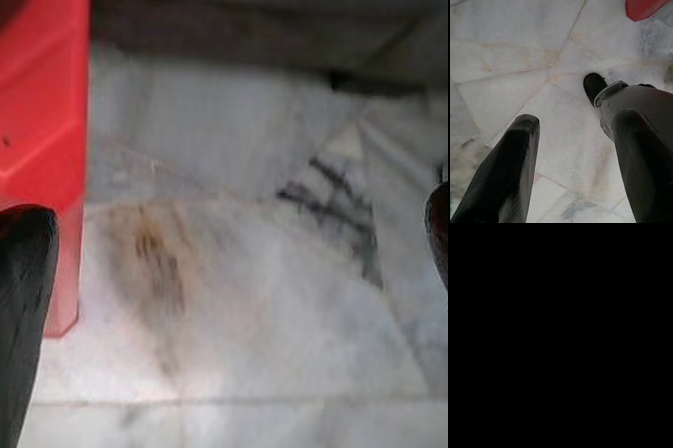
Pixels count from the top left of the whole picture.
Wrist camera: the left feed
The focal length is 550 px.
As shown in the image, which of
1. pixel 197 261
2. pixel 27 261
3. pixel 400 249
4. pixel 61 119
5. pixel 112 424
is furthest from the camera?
pixel 400 249

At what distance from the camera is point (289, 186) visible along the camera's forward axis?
0.824 m

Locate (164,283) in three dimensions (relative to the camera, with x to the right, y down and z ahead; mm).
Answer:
(-77, 77, 712)

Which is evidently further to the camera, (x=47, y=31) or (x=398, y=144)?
(x=398, y=144)

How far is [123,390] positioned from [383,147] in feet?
1.815

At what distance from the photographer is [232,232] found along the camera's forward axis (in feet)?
2.524

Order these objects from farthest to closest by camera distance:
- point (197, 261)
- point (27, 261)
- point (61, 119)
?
1. point (197, 261)
2. point (61, 119)
3. point (27, 261)

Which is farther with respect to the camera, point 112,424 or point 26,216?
point 112,424

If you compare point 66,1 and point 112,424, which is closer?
point 66,1

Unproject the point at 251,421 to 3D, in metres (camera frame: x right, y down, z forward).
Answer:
(0.033, 0.250, 0.705)

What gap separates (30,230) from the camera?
0.280ft

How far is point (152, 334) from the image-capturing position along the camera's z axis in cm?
68.7

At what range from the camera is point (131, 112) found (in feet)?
2.518

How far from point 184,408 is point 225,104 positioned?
1.434ft

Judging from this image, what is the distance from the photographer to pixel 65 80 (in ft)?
0.789

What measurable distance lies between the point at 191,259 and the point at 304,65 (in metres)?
0.318

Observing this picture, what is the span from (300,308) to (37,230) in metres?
0.710

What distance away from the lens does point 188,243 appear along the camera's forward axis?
0.739 meters

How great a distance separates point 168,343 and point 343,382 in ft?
0.830

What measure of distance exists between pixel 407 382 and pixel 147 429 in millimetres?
381

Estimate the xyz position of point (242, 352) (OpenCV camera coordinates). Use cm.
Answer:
(2.2, 16.8, 72.5)

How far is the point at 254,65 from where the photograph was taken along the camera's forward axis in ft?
2.822

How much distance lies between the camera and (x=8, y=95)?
0.229 metres
